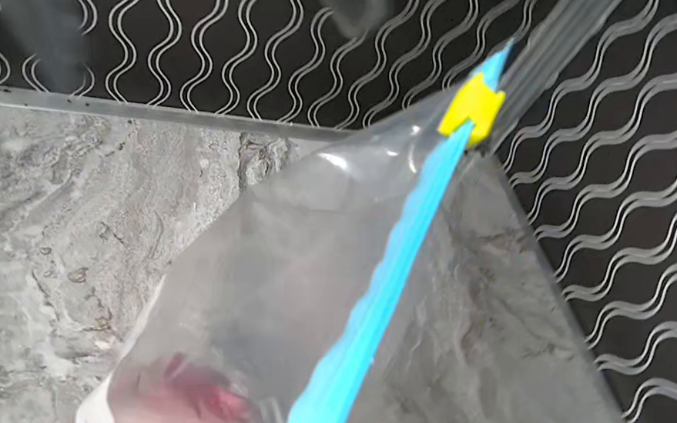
Find the blue zip strip and give the pixel. Don't guess: give missing if it isn't shown.
<363, 341>
